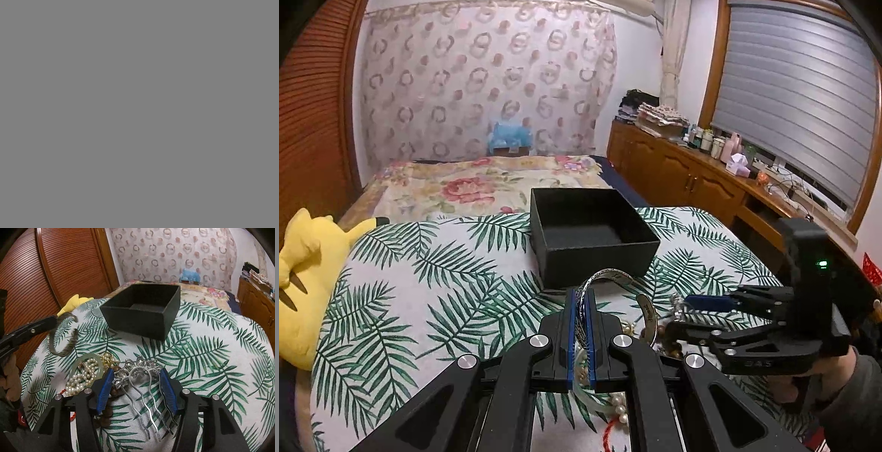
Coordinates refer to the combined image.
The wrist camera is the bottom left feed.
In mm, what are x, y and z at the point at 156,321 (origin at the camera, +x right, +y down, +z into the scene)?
(27, -33, 144)

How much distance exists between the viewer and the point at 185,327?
0.605 ft

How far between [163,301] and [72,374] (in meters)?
0.25

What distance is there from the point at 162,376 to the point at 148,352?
0.06 meters

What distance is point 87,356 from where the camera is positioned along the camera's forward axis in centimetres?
17.7

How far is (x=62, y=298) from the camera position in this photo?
0.74 metres

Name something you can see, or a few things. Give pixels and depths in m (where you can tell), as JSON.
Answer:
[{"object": "silver hair comb", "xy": [140, 362]}, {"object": "bracelet", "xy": [63, 338]}, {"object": "slatted wooden door", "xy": [51, 271]}, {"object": "box", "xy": [142, 310], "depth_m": 0.143}, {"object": "jade bangle", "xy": [101, 363]}]

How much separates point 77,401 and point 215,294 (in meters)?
1.34

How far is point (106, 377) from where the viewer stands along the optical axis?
9.7 centimetres

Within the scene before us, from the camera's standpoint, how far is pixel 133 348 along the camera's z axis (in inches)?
6.97

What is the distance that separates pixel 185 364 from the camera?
0.450ft

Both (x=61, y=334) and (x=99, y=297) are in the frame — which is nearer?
(x=61, y=334)

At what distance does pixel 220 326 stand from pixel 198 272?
6.231ft

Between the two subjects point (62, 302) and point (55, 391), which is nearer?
point (55, 391)

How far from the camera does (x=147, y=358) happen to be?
6.22 inches

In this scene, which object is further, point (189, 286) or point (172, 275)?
point (172, 275)

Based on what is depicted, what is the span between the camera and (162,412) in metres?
0.10

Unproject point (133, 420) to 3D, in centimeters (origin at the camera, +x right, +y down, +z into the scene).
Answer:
(-0.4, 8.9, 10.2)
